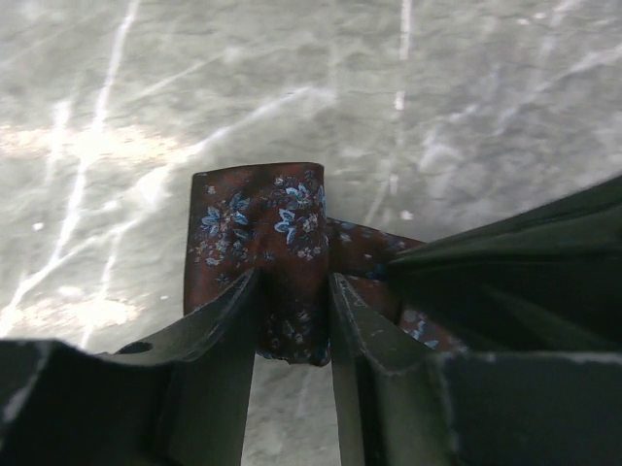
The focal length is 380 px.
Check which of the point at (370,355) and the point at (86,169) is farther from the camera.

That's the point at (86,169).

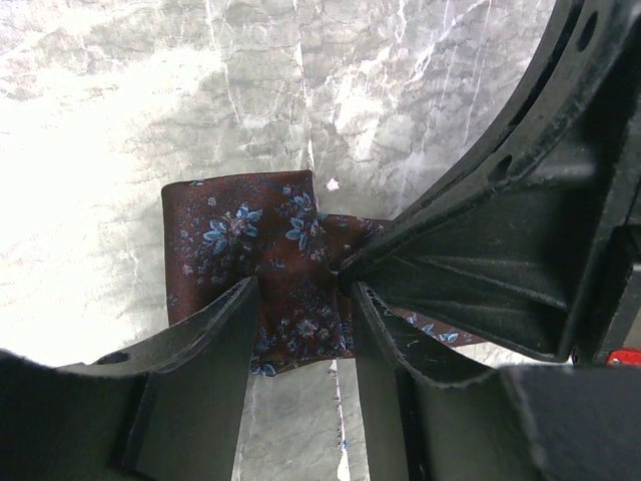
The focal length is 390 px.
Check which of the point at (369,345) and the point at (171,193) is farther from the camera.

That's the point at (171,193).

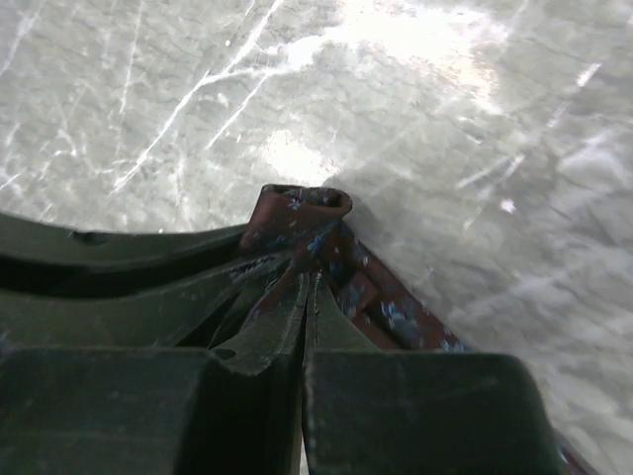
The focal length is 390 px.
Check which of the point at (49,190) and the point at (551,31) is farther from the camera.

That's the point at (49,190).

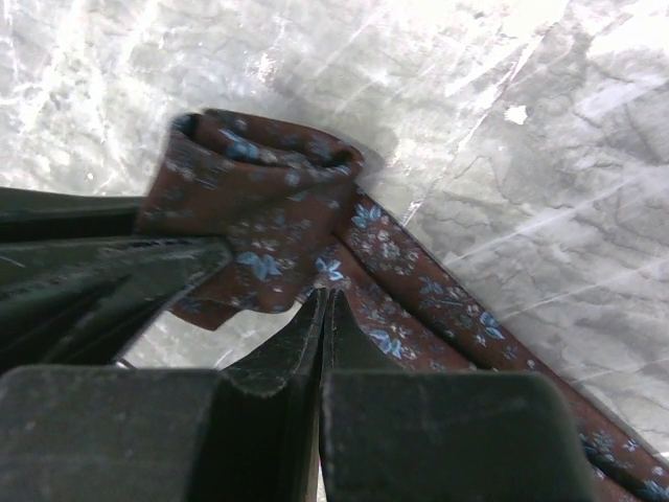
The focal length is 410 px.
Check which of the point at (84,138) and the point at (535,241) is farther from the camera.

That's the point at (84,138).

